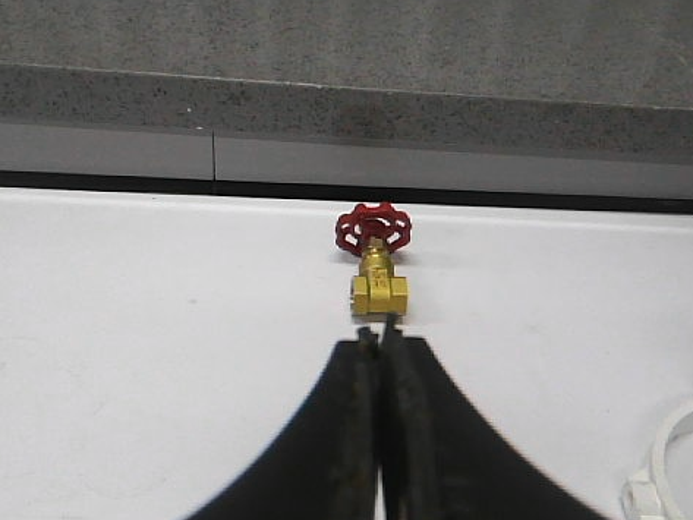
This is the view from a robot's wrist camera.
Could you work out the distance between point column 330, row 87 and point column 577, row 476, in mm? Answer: Around 288 mm, point to point.
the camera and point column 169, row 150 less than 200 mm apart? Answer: Nope
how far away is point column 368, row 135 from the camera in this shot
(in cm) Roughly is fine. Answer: 51 cm, roughly.
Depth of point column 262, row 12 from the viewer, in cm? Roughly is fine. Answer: About 59 cm from the camera.
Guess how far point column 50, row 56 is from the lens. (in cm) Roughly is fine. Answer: Somewhere near 49 cm.
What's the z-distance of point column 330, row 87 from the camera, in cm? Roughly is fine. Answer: About 49 cm.
